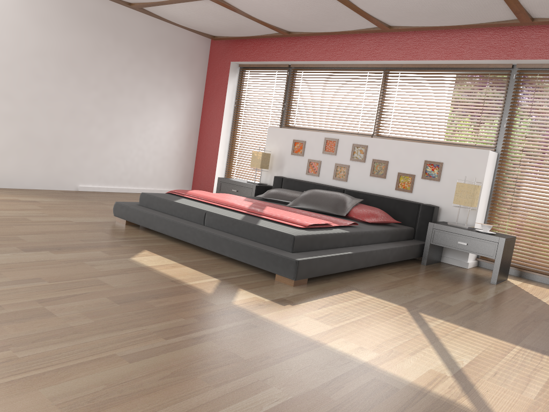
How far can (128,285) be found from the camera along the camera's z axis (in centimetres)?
269

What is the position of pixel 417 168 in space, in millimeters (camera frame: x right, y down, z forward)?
(1553, -403, 5147)

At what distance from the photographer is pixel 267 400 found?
5.48 feet

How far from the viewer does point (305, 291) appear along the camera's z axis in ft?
10.2

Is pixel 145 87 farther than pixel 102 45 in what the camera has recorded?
Yes

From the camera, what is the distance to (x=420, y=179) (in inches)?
202

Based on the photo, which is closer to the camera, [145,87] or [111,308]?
[111,308]

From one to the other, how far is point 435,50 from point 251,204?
105 inches

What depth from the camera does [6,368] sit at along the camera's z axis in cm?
162

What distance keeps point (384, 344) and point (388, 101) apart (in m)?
3.98

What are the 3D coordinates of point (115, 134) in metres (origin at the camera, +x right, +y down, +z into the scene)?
(-2.15, -0.96, 6.41)

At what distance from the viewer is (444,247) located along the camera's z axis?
4.96 metres

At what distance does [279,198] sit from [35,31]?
3.36 m

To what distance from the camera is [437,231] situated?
4566mm

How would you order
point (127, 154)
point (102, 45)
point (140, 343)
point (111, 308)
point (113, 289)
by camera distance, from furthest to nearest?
point (127, 154) > point (102, 45) > point (113, 289) > point (111, 308) > point (140, 343)

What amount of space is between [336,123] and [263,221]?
2.75 m

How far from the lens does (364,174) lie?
18.2 feet

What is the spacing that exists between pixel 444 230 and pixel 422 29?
2.13 m

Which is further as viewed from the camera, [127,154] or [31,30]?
[127,154]

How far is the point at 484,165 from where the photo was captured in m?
4.72

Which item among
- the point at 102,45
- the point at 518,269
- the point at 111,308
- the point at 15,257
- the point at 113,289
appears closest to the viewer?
the point at 111,308

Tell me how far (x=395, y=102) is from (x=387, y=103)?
104 mm

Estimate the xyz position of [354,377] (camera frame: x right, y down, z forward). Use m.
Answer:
(0.33, 0.70, 1.95)
